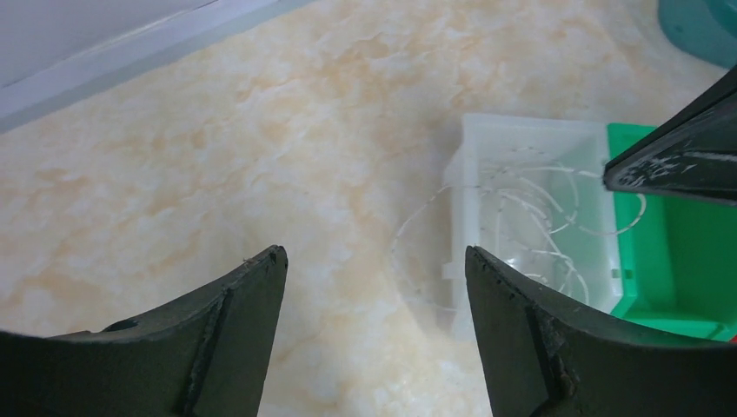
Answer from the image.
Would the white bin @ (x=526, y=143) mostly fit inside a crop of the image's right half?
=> yes
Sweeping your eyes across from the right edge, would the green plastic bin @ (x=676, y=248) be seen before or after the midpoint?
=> before
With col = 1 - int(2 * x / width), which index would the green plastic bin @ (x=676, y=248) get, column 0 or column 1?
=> column 0
